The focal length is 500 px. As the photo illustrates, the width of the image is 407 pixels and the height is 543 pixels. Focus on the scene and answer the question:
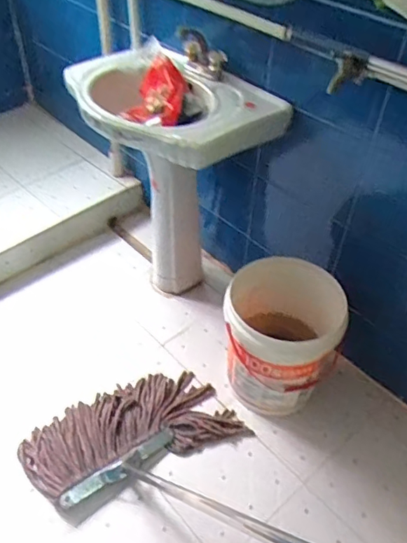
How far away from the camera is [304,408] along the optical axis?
1.48m

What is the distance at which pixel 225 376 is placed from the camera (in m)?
1.56

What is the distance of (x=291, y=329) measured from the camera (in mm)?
1549

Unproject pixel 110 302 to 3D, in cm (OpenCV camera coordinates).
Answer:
(-33.3, 11.0, 177.0)

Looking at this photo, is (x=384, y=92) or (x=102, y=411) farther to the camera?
(x=102, y=411)

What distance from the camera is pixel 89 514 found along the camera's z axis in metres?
1.25

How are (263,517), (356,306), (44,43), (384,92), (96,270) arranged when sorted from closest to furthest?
(384,92) < (263,517) < (356,306) < (96,270) < (44,43)

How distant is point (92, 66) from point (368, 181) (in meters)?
0.90

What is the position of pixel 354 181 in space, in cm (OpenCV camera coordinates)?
(41.9, -24.8, 140.6)

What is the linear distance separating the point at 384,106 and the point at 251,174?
21.26 inches

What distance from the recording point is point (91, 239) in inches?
82.02

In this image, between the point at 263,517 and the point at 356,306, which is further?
the point at 356,306

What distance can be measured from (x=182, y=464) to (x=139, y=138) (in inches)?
34.24

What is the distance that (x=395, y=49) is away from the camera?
104.8 centimetres

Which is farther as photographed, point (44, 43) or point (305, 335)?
point (44, 43)

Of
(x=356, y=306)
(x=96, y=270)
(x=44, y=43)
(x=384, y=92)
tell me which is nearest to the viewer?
(x=384, y=92)

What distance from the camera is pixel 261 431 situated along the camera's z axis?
4.659ft

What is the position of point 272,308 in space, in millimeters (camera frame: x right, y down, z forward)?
(209, 114, 1525)

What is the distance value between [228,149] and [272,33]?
1.110 ft

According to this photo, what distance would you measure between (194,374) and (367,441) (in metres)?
0.55

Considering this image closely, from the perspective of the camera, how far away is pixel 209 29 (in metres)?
1.50

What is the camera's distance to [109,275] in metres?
1.92

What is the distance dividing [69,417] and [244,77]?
1.11 meters
